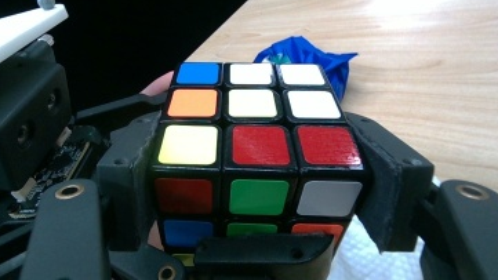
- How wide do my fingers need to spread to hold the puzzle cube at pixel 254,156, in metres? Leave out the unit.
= 0.050
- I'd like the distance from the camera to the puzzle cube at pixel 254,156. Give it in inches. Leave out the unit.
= 2.7
